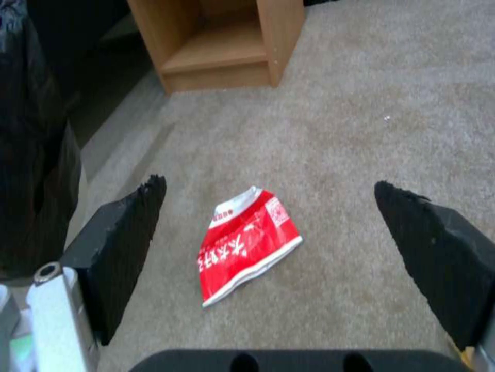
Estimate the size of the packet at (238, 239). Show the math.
Real span ~ 14.9 cm
Opposite edges: (198, 265), (285, 211)
Apparent span = sqrt((285 - 198)**2 + (265 - 211)**2) = 102 px
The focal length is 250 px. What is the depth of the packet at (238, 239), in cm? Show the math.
Distance = focal length * real span / apparent span = 250 * 14.9 / 102 = 36.5 cm
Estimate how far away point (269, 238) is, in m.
0.380
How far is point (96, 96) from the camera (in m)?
1.027
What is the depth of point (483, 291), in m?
0.070
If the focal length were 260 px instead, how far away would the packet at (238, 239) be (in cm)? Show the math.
Distance = focal length * real span / apparent span = 260 * 14.9 / 102 = 38.0 cm
